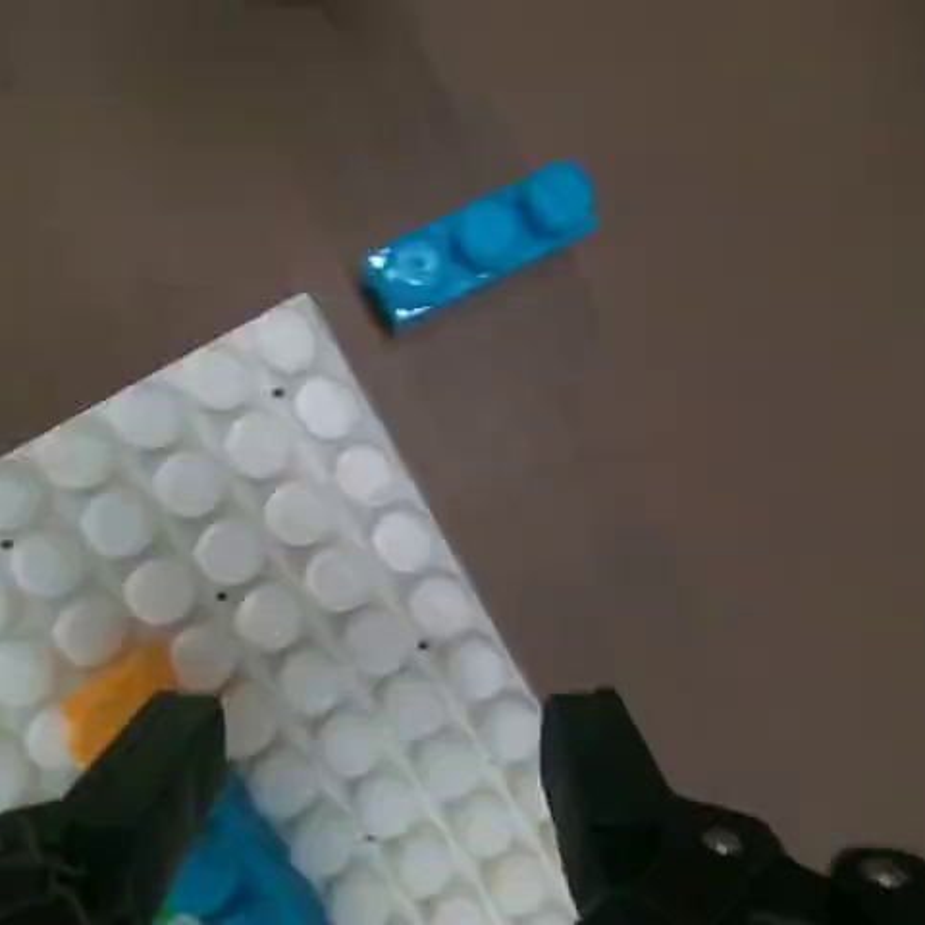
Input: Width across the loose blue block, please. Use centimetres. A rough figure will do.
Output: 3 centimeters
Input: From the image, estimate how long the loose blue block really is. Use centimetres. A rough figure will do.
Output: 11 centimeters
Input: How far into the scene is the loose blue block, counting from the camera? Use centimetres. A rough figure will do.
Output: 28 centimeters
